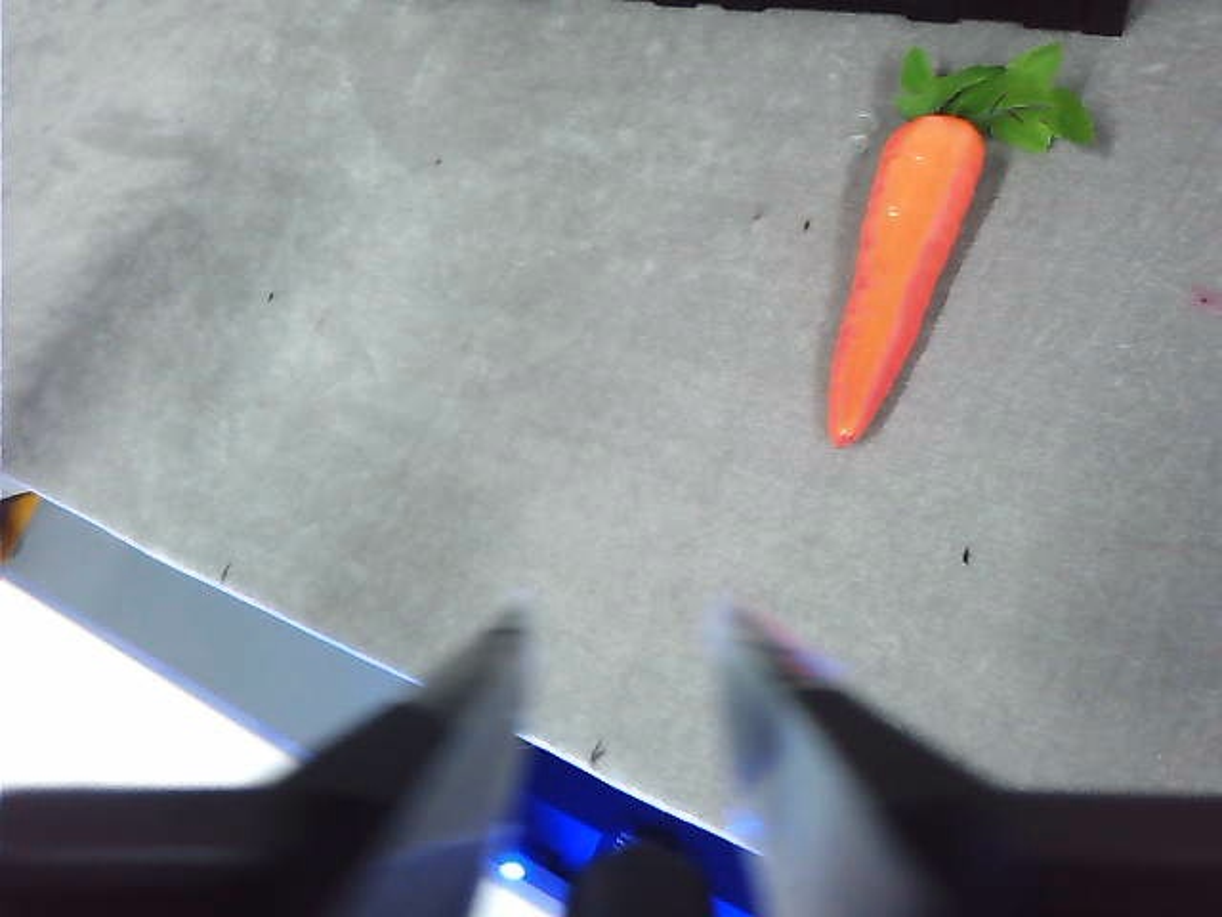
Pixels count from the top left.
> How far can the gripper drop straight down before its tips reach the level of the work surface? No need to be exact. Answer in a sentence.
The drop is 22 centimetres.
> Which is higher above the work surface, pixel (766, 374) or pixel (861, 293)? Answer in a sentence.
It's pixel (861, 293).
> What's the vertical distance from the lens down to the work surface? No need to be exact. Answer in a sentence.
It's 34 centimetres up.
